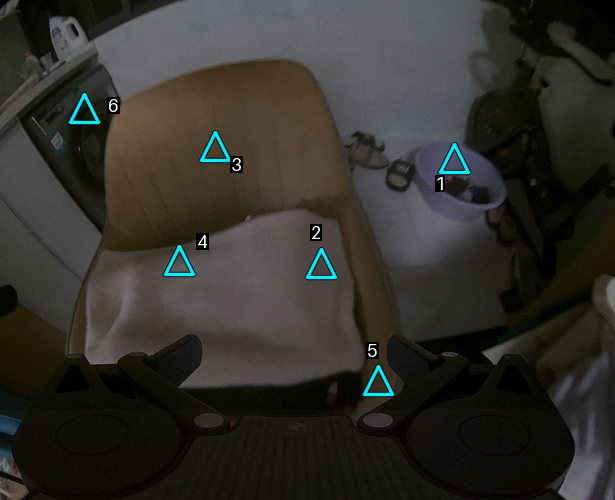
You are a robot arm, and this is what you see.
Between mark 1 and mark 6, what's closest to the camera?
Mark 6
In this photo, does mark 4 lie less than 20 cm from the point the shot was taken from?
No
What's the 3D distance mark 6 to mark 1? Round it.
184 cm
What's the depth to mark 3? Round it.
44 cm
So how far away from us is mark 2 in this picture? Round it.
39 cm
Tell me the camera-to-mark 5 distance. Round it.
36 cm
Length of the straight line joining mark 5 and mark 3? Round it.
44 cm
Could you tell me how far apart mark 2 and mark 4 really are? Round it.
21 cm
